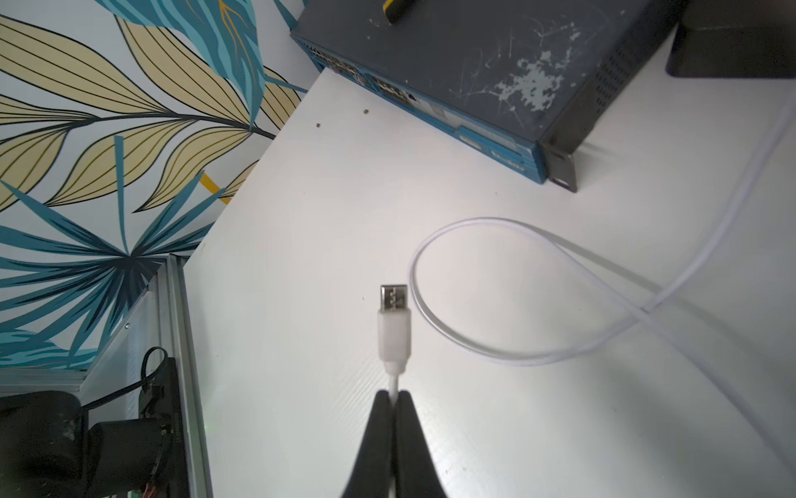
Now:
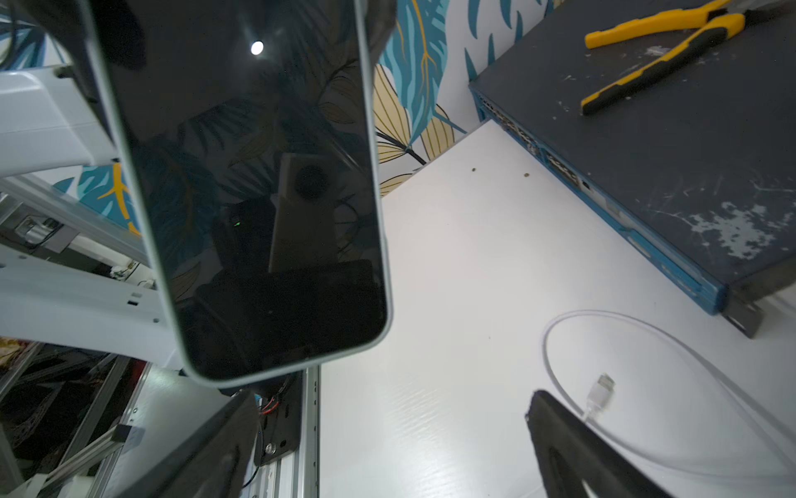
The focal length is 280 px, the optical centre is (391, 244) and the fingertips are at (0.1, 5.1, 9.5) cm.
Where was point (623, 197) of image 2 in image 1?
[438, 92]
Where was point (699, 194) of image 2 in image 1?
[498, 62]
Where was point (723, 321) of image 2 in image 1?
[551, 185]
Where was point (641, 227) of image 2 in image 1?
[462, 118]
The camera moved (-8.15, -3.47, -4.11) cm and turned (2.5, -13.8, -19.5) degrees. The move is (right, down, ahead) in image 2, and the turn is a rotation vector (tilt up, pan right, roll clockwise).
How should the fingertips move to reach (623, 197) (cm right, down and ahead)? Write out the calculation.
Match in image 1: (438, 92)
Lens distortion: small, but non-square pixels can throw off triangulation
Depth ≈ 24.0 cm
Right of the camera ≈ 20.0 cm
Down from the camera ≈ -3.8 cm
From the fingertips = (right, down, depth) − fingertips = (20.0, -3.8, 24.0) − (0.1, 5.1, 9.5) = (19.9, -8.9, 14.5) cm
Between the fingers? no
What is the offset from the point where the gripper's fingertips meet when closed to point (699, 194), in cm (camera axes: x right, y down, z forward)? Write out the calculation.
Match in image 1: (498, 62)
Lens distortion: small, but non-square pixels can throw off triangulation
Depth ≈ 20.8 cm
Right of the camera ≈ 23.0 cm
Down from the camera ≈ -3.5 cm
From the fingertips = (right, down, depth) − fingertips = (23.0, -3.5, 20.8) − (0.1, 5.1, 9.5) = (22.9, -8.6, 11.3) cm
Between the fingers? no
